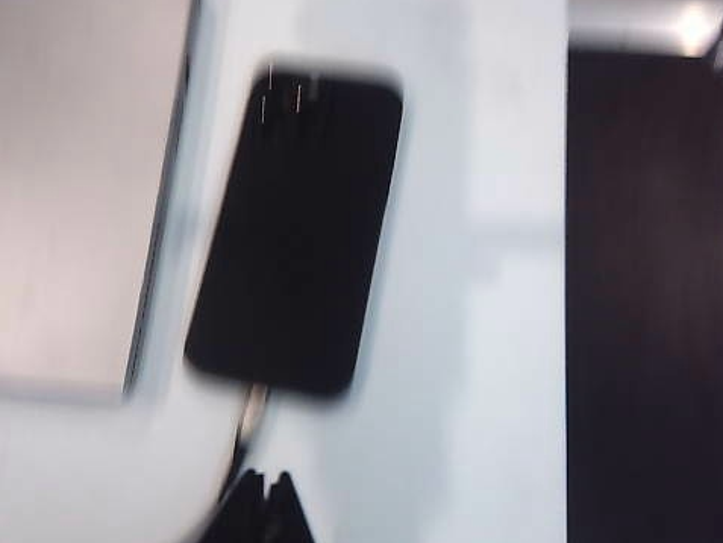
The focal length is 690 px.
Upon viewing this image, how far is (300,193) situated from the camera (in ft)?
1.080

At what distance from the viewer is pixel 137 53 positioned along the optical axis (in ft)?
1.146

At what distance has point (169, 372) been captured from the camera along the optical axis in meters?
0.328

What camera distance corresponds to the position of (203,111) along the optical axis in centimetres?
36.1

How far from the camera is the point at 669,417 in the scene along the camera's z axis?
0.468 meters

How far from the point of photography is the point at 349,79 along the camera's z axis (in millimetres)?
354

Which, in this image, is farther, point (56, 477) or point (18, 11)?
point (18, 11)

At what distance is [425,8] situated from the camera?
0.367 metres

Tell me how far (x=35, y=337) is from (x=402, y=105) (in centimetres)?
20.9

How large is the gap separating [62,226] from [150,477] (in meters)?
0.125

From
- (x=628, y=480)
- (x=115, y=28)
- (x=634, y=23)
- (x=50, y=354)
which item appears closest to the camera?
(x=50, y=354)

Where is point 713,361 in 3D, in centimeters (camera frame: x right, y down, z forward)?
(23.5, 6.0, 47.7)

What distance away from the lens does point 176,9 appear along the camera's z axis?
0.354 meters

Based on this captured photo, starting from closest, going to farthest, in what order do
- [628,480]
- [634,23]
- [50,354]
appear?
[50,354]
[628,480]
[634,23]

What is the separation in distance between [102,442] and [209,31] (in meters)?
0.221

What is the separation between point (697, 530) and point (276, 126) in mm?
352

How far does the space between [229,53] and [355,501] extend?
0.237 metres

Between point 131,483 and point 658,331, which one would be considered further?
point 658,331

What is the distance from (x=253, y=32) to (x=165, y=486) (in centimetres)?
23.6

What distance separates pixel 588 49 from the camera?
54.6 centimetres

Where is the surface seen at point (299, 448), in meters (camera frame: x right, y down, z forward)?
(-0.028, 0.080, 0.316)

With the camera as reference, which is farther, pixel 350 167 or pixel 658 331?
pixel 658 331

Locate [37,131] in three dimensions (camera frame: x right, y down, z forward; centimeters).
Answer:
(-16.5, -7.1, 34.2)
